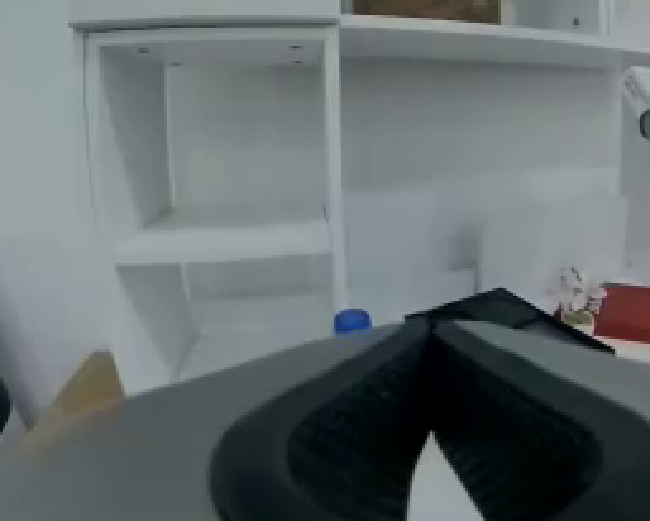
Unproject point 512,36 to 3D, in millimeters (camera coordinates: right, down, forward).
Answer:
(226, -272, 374)

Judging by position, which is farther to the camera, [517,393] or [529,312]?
[529,312]

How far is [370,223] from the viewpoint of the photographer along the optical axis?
753 mm

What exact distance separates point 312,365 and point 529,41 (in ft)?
1.656

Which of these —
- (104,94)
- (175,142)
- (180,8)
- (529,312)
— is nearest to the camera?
(180,8)

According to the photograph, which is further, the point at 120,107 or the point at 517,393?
the point at 120,107

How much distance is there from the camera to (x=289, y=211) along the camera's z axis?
2.004 ft

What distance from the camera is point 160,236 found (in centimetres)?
50.1

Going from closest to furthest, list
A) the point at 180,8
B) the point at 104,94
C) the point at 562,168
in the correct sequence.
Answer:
the point at 180,8, the point at 104,94, the point at 562,168

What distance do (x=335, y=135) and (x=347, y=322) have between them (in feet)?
0.661

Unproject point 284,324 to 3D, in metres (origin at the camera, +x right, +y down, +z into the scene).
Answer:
(-0.074, 0.118, 0.740)

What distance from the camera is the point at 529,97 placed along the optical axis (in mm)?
659

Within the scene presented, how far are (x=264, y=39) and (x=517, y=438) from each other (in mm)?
412

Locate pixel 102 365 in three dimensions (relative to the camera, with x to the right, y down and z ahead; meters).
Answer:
(-0.458, 0.231, 0.803)

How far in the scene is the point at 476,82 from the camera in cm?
64.7

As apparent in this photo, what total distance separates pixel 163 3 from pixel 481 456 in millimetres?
443

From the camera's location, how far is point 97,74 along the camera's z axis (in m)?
0.375

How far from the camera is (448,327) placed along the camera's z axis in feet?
0.353

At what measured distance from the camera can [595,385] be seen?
6.9 cm

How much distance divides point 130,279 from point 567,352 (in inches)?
19.81

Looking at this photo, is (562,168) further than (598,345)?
Yes

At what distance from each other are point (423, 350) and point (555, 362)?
3.6 centimetres

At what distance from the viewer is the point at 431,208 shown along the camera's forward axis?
0.745 meters
